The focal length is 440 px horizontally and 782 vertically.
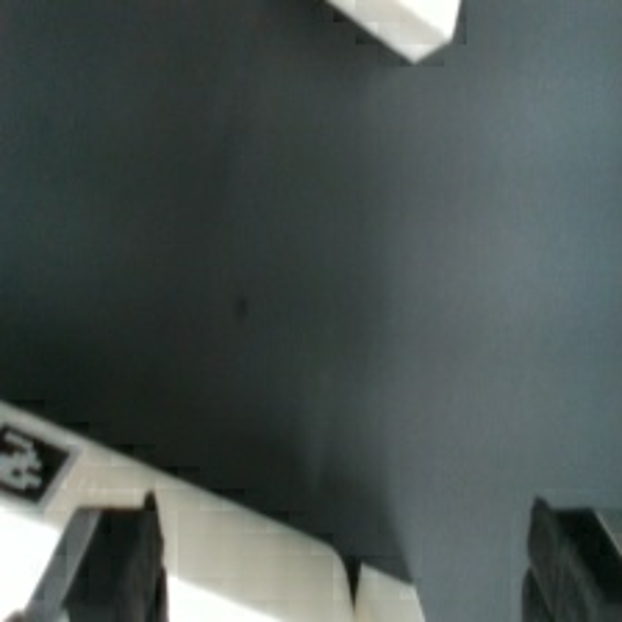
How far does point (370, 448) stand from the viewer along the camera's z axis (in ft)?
0.502

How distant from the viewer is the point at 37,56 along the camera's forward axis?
0.130 metres

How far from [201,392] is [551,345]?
0.398ft

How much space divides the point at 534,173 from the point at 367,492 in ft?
0.273

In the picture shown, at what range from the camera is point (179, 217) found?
0.139 meters

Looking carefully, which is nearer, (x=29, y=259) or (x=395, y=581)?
(x=29, y=259)

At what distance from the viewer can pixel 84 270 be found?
5.44 inches

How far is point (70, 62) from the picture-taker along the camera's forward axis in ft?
0.431

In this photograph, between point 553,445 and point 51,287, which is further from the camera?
point 553,445

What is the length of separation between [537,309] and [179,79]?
0.126 metres

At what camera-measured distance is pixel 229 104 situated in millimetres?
137

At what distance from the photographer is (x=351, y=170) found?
142mm

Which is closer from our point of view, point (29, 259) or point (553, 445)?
point (29, 259)

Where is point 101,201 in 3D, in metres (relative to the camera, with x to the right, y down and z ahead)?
(-0.066, -0.018, 0.136)

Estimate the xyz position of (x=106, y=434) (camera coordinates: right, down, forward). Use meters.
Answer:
(-0.068, 0.024, 0.144)

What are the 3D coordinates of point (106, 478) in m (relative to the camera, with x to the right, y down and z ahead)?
(-0.058, 0.027, 0.122)

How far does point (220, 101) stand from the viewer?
0.136 meters

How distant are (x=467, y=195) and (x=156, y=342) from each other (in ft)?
0.347

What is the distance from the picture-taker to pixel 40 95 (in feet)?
0.432

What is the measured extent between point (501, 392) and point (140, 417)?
0.124 meters

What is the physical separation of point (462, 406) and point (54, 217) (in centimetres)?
13.8
